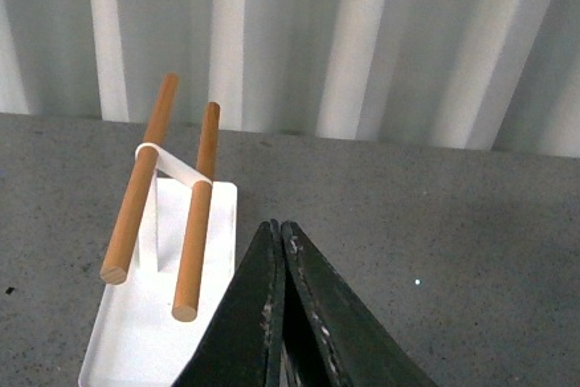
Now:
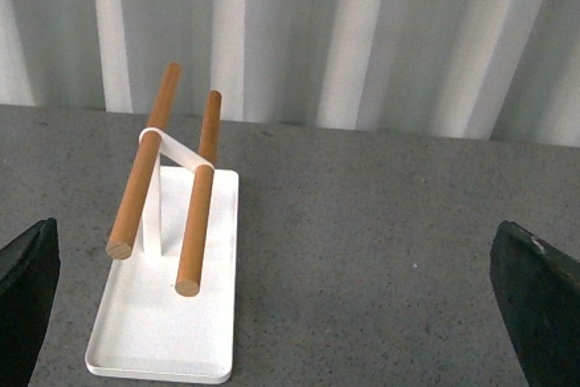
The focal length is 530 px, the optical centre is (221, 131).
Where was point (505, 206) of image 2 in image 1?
[508, 219]
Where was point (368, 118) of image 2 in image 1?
[369, 128]
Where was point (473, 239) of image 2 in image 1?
[476, 254]
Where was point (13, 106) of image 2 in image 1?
[8, 114]
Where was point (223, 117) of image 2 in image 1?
[221, 127]
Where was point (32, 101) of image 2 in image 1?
[27, 109]
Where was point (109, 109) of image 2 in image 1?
[105, 117]
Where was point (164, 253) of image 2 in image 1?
[161, 269]
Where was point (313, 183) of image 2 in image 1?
[313, 196]
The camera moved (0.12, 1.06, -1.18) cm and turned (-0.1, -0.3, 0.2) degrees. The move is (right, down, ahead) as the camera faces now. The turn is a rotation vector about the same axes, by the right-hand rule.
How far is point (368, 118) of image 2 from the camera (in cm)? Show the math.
Match in image 1: (369, 128)
Lens distortion: small
With the camera's turn undone = (369, 128) rotated by (0.1, 0.3, -0.2) degrees = (372, 127)
Parallax in y = 127 - 118 = 9 px, too small to triangulate
Depth: about 68.9 cm
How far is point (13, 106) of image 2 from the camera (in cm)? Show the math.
Match in image 1: (8, 114)
Lens distortion: small
With the camera's turn undone = (8, 114) rotated by (0.1, 0.3, -0.2) degrees = (11, 114)
Parallax in y = 114 - 106 = 8 px, too small to triangulate
Depth: about 70.4 cm
